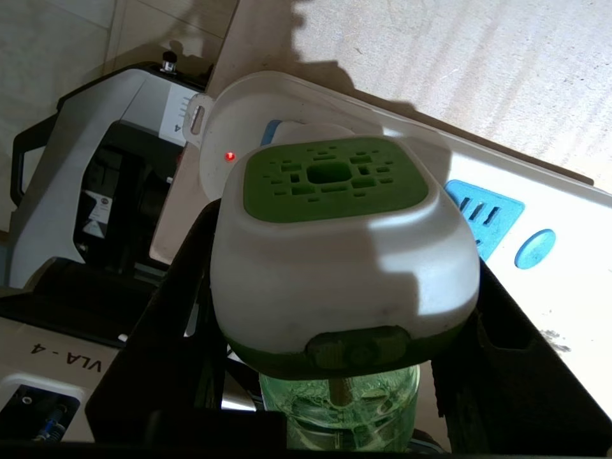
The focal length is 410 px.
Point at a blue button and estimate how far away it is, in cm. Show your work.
Pixel: (537, 246)
Endpoints: (517, 267), (553, 231)
Span in pixels = √((553 − 517)² + (267 − 231)²) = 51 px
Physical span ≈ 2.3 cm
Distance = focal length × physical span / span in pixels = 410 × 2.3 / 51 = 18.5 cm
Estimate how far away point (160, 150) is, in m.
0.791
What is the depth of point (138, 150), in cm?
79.2
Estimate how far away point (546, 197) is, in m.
0.177
